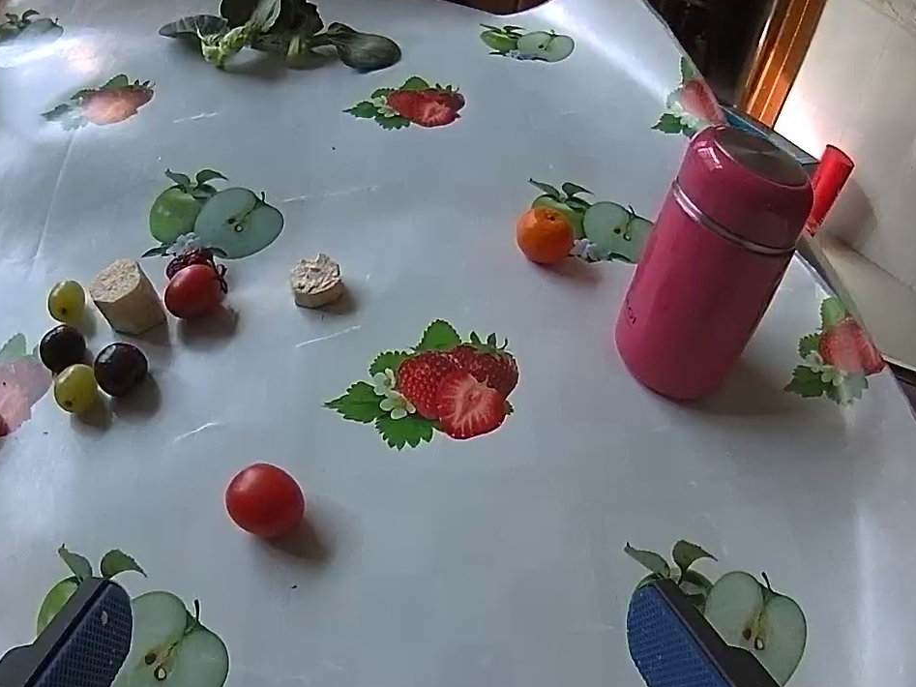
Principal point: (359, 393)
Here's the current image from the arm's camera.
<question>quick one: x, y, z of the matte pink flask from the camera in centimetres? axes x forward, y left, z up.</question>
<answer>[22.7, -14.5, 6.5]</answer>
